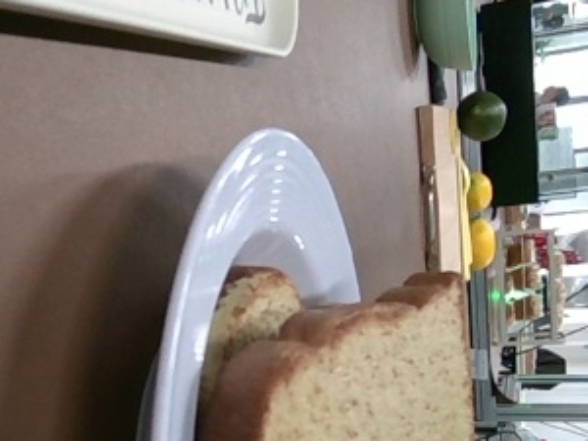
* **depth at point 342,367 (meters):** 0.198
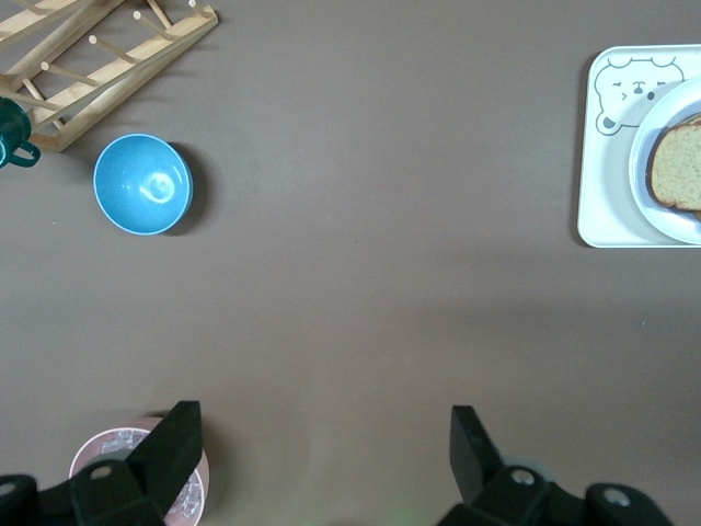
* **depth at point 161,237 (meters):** 0.637
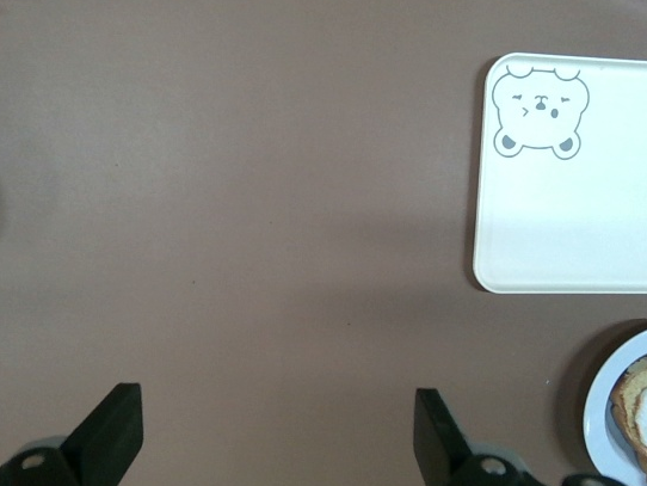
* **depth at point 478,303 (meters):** 0.545
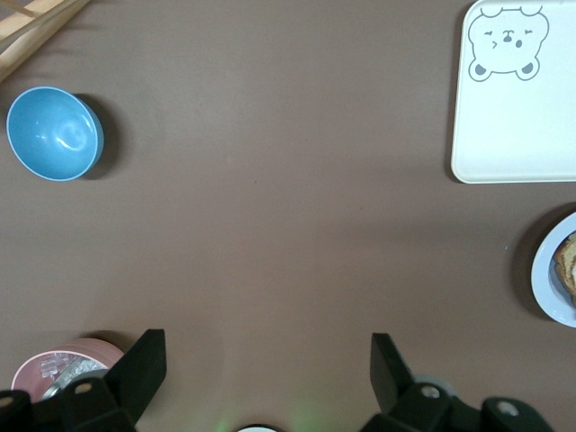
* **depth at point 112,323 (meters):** 0.639
